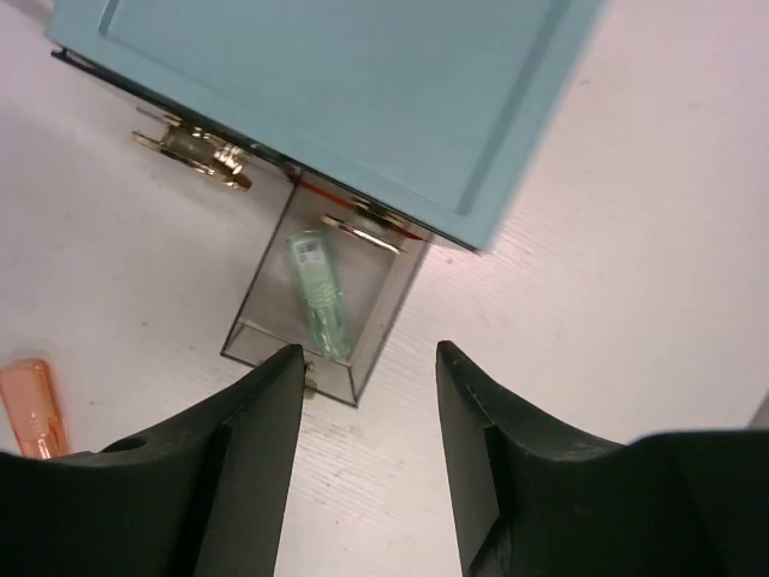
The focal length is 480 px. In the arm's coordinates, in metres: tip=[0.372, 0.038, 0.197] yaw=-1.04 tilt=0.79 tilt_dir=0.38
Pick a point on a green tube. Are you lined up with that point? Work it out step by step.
Green tube: at (319, 295)
Where the gripper would land if lowered straight down: (341, 298)
Error right in the image ≈ -0.015 m
Error up in the image ≈ 0.003 m
Image right, in the arm's axes = (cos(yaw), sin(yaw)) = (cos(-1.04), sin(-1.04)) = (0.506, -0.862)
Image up, in the arm's axes = (-sin(yaw), cos(yaw)) = (0.862, 0.506)
Move = error right × image right + error up × image up = -0.015 × (0.506, -0.862) + 0.003 × (0.862, 0.506) = (-0.005, 0.014) m
Target = tip + move = (0.372, 0.038) + (-0.005, 0.014) = (0.367, 0.052) m
Length of the move = √((-0.005)² + 0.014²) = 0.015 m
Lined up (within 0.02 m)? 0.015 < 0.02, so yes
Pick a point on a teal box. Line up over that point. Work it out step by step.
Teal box: at (337, 84)
Where the gripper would land if lowered straight down: (341, 298)
Error right in the image ≈ -0.007 m
Error up in the image ≈ 0.090 m
Image right, in the arm's axes = (cos(yaw), sin(yaw)) = (cos(-1.04), sin(-1.04)) = (0.506, -0.862)
Image up, in the arm's axes = (-sin(yaw), cos(yaw)) = (0.862, 0.506)
Move = error right × image right + error up × image up = -0.007 × (0.506, -0.862) + 0.090 × (0.862, 0.506) = (0.074, 0.052) m
Target = tip + move = (0.372, 0.038) + (0.074, 0.052) = (0.446, 0.090) m
Length of the move = √(0.074² + 0.052²) = 0.090 m
Lined up already (within 0.02 m)? 0.090 ≥ 0.02, so no
